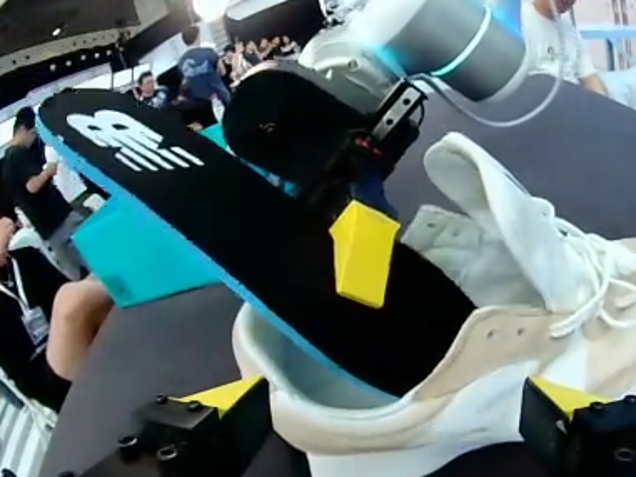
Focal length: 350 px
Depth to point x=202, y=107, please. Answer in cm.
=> 205.6 cm
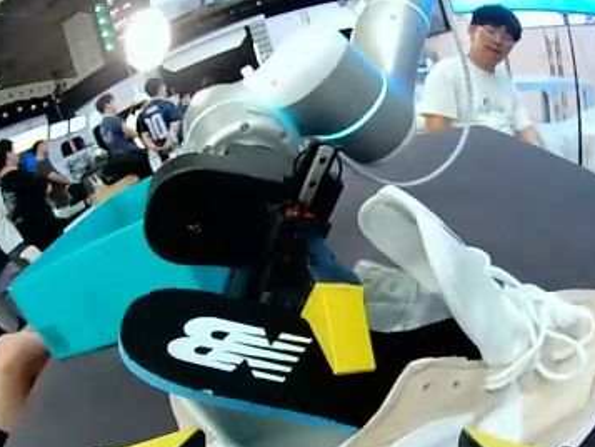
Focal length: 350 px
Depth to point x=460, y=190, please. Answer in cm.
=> 51.7 cm
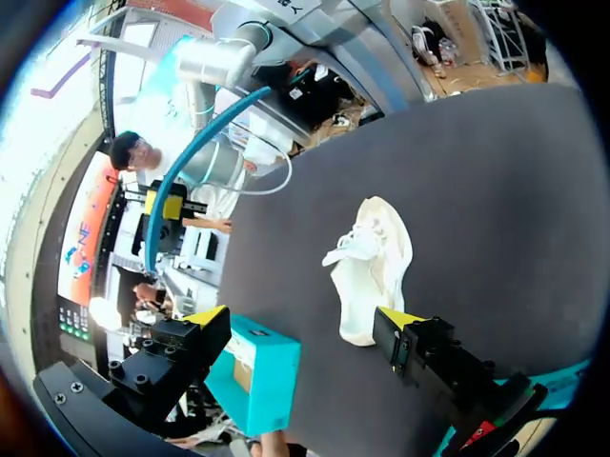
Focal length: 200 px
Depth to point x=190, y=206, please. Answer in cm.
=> 27.5 cm
